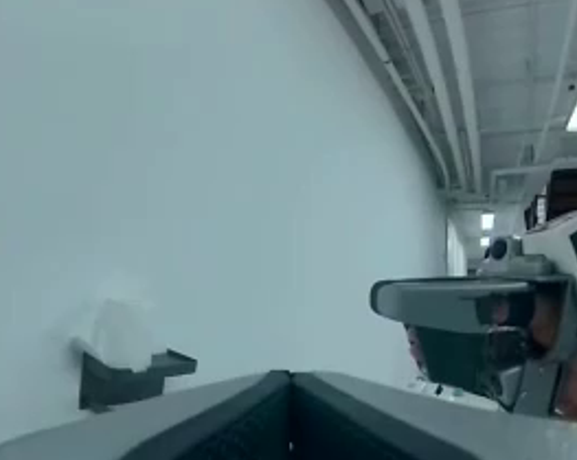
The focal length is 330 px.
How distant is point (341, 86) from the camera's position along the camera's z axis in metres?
1.348

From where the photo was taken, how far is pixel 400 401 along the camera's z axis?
0.273 ft

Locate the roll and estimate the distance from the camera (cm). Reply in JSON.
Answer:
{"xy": [112, 329], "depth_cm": 49.4}

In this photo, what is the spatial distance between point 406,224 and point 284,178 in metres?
1.600

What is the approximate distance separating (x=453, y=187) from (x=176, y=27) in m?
3.754

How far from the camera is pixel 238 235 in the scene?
0.786 metres

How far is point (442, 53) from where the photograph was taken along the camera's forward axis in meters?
1.873

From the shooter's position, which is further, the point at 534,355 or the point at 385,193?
the point at 385,193

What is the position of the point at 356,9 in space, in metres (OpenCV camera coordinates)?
(0.302, -0.974, 1.275)

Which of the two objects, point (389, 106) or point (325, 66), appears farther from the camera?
point (389, 106)

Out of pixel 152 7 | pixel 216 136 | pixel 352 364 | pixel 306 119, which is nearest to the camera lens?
pixel 152 7

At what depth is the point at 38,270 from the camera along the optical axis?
0.410m

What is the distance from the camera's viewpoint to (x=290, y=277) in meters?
0.984

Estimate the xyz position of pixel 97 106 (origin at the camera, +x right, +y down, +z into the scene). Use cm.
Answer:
(-31.8, -20.4, 48.4)

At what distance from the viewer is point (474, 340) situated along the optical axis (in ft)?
0.801

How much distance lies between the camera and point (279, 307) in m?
0.933

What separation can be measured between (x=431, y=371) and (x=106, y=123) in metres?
0.578

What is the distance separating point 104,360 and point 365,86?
165.2 cm
